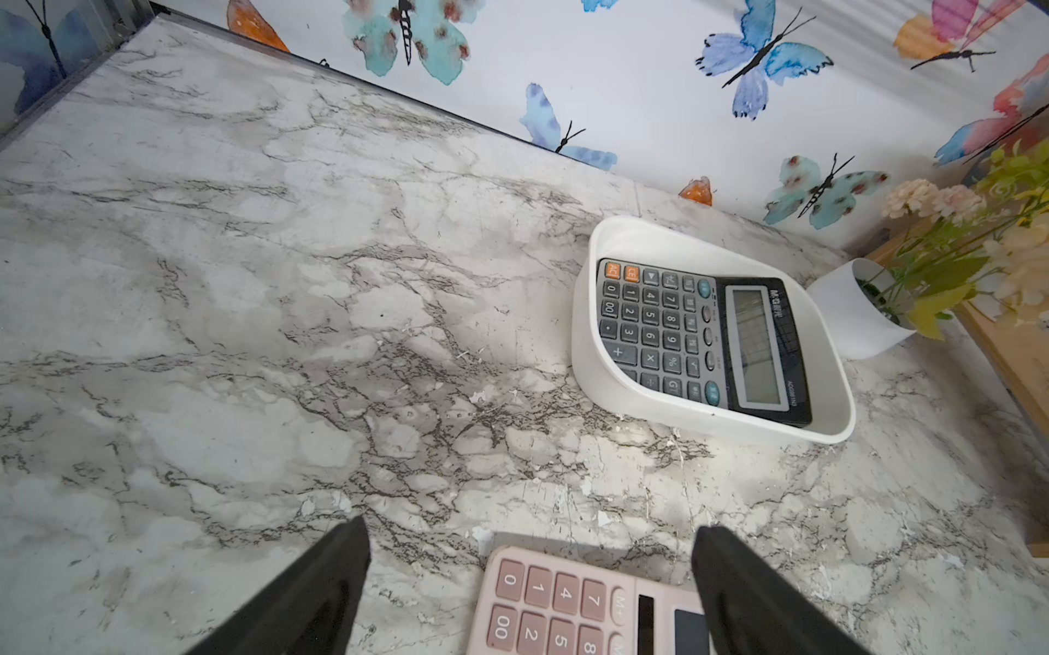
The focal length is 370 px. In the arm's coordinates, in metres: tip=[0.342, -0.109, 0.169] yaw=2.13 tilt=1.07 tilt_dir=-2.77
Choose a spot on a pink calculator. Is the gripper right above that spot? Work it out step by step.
Pink calculator: at (555, 606)
Spot straight below the gripper: (444, 567)
Offset right in the picture: about 0.066 m
Offset up in the picture: about -0.019 m
Picture right, in the arm's axes = (cos(yaw), sin(yaw)) = (cos(2.13), sin(2.13)) = (-0.531, 0.848)
Picture up, in the arm's axes = (-sin(yaw), cos(yaw)) = (-0.848, -0.531)
Move = offset right * picture right + offset up * picture up = 0.066 * (-0.531, 0.848) + (-0.019) * (-0.848, -0.531) = (-0.019, 0.066) m
Goal = tip + move = (0.342, -0.109) + (-0.019, 0.066) = (0.323, -0.043) m
Distance to move = sqrt((-0.019)^2 + 0.066^2) = 0.069 m
Lined up (within 0.02 m)? 0.069 >= 0.02, so no
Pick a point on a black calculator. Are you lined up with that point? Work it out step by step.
Black calculator: at (697, 335)
Spot straight below the gripper: (444, 567)
Offset right in the picture: about 0.193 m
Offset up in the picture: about 0.163 m
Picture right, in the arm's axes = (cos(yaw), sin(yaw)) = (cos(2.13), sin(2.13)) = (-0.531, 0.848)
Picture up, in the arm's axes = (-sin(yaw), cos(yaw)) = (-0.848, -0.531)
Move = offset right * picture right + offset up * picture up = 0.193 * (-0.531, 0.848) + 0.163 * (-0.848, -0.531) = (-0.241, 0.077) m
Goal = tip + move = (0.342, -0.109) + (-0.241, 0.077) = (0.101, -0.032) m
Distance to move = sqrt((-0.241)^2 + 0.077^2) = 0.253 m
Lined up (within 0.02 m)? 0.253 >= 0.02, so no
